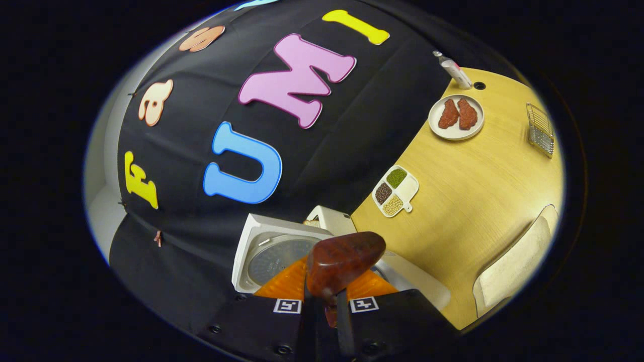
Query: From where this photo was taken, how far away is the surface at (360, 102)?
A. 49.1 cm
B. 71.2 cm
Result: A. 49.1 cm
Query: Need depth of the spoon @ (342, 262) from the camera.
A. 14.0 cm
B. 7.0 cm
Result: B. 7.0 cm
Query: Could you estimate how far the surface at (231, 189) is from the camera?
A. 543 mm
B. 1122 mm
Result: A. 543 mm
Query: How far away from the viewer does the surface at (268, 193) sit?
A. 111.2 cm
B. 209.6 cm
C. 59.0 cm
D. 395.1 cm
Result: C. 59.0 cm
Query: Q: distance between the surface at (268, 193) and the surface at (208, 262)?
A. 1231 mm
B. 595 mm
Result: B. 595 mm
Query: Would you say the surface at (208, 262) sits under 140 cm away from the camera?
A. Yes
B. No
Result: A. Yes
